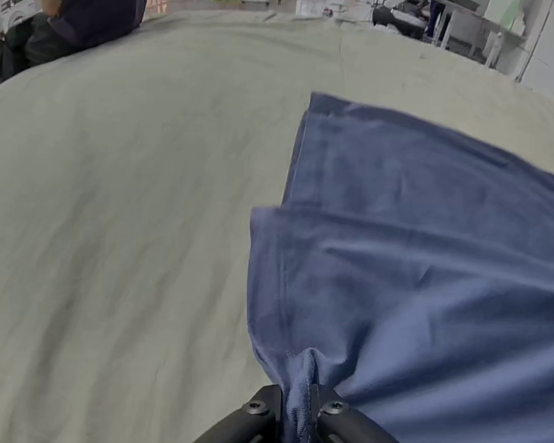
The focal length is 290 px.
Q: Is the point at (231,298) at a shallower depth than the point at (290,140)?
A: Yes.
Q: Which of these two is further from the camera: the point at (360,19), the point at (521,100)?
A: I'd go with the point at (360,19).
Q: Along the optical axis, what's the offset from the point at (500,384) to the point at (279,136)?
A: 0.15 m more distance.
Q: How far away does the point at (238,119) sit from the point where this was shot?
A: Looks like 0.27 m.
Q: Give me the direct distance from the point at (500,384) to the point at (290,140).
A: It's about 0.23 m.
